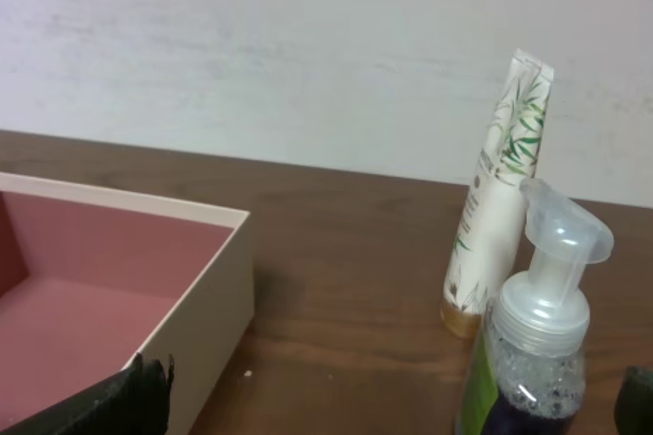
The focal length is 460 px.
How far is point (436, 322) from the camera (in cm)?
37.1
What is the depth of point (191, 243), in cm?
32.4
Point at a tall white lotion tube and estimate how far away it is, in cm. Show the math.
Position in the image: (486, 242)
Edge pixels: (460, 336), (537, 59)
Apparent size = sqrt((537 - 460)**2 + (336 - 59)**2) = 288 px
Actual size ~ 20.5 cm
Depth = focal length * actual size / apparent size = 460 * 20.5 / 288 = 32.7 cm
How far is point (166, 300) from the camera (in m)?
0.354
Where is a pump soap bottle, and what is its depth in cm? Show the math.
Position in the image: (524, 389)
Edge pixels: (482, 327), (581, 353)
Apparent size = sqrt((581 - 482)**2 + (353 - 327)**2) = 102 px
Actual size ~ 4.5 cm
Depth = focal length * actual size / apparent size = 460 * 4.5 / 102 = 20.3 cm
